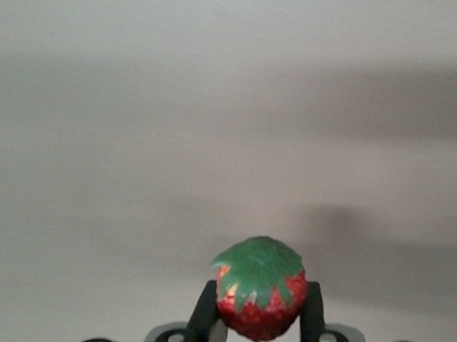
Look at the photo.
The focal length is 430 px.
<question>open gripper how much for the strawberry? Answer in m. Just the number.</question>
<answer>0.029</answer>
